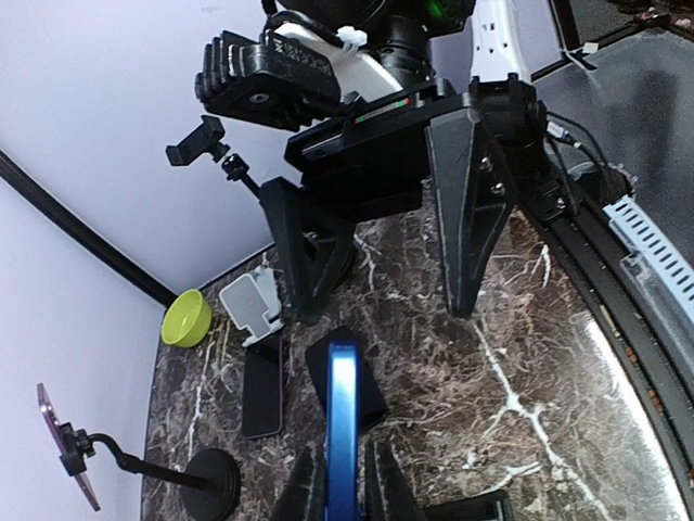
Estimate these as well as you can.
point (452,129) depth from viewpoint (metres) = 0.136
point (518,353) depth from viewpoint (metres) = 0.340
point (612,200) depth from viewpoint (metres) = 0.365
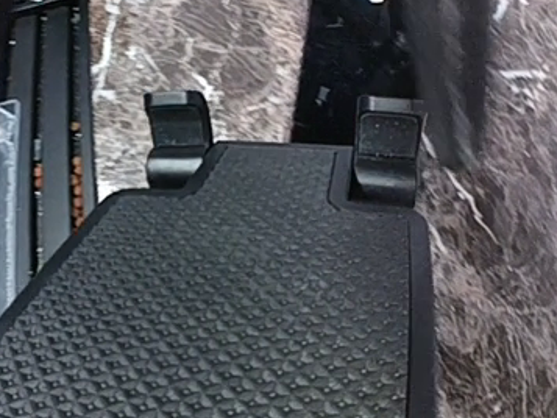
point (194,175) depth from viewpoint (metres) = 0.116
point (21,134) depth from viewpoint (metres) = 0.353
point (375,10) depth from viewpoint (metres) = 0.256
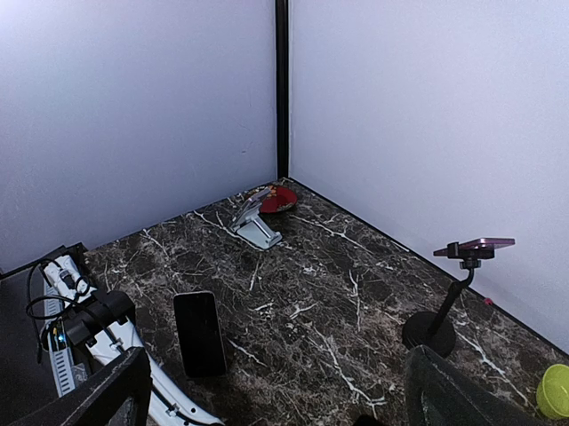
point (255,16) depth from viewpoint (metres) = 0.775
point (118,371) depth from viewpoint (metres) = 0.074
point (209,35) depth from viewpoint (metres) = 0.728
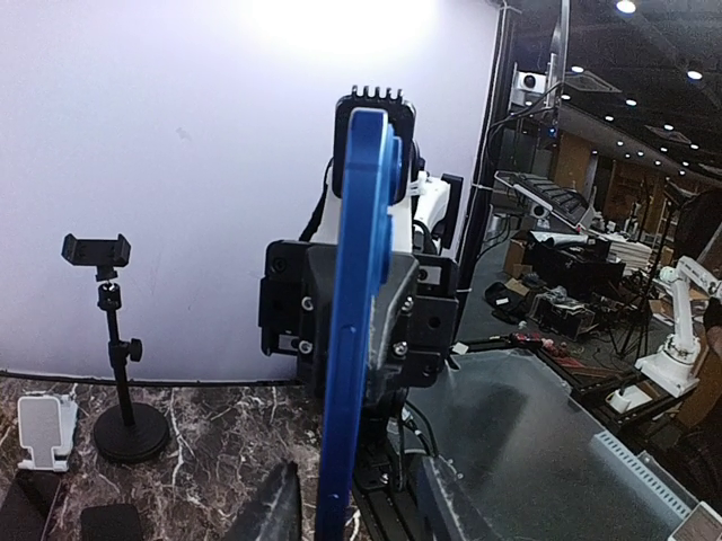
point (396,283) depth from viewpoint (metres) = 0.166
point (472,246) depth from viewpoint (metres) = 0.700
point (566,457) depth from viewpoint (metres) = 0.517
